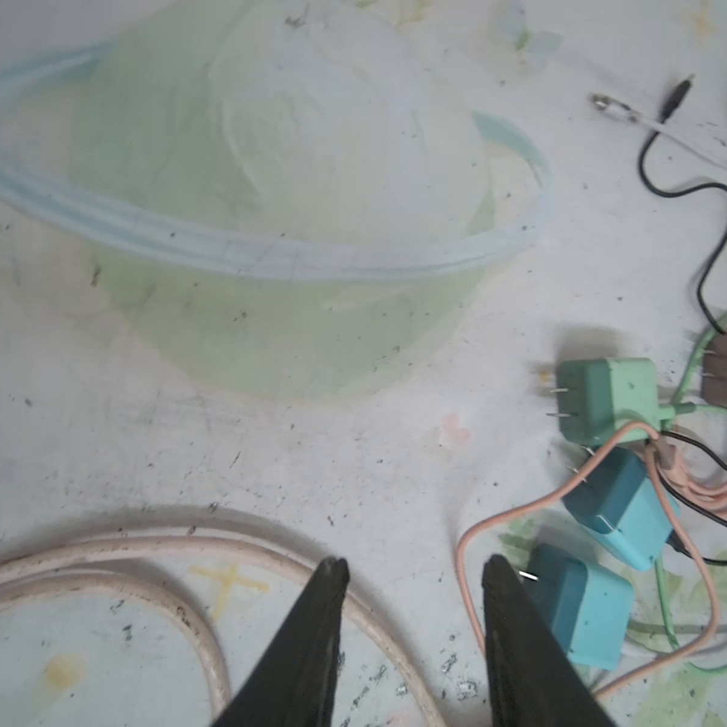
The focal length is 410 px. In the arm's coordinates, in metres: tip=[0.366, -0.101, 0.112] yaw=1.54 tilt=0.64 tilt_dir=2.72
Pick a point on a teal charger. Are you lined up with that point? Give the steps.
Teal charger: pixel (612, 503)
Spot straight below the gripper: (351, 493)
Gap right in the image ≈ 0.124 m
Gap up in the image ≈ -0.007 m
Image right, in the arm's axes = (cos(yaw), sin(yaw)) = (cos(1.54), sin(1.54)) = (0.031, 1.000)
Image up, in the arm's axes = (-sin(yaw), cos(yaw)) = (-1.000, 0.031)
Move = gap right · image right + gap up · image up = 0.124 · (0.031, 1.000) + (-0.007) · (-1.000, 0.031) = (0.011, 0.124) m
New position = tip + move = (0.366, -0.101) + (0.011, 0.124) = (0.377, 0.023) m
Distance to move = √(0.011² + 0.124²) = 0.124 m
Lined up (within 0.02 m)? 0.124 ≥ 0.02, so no
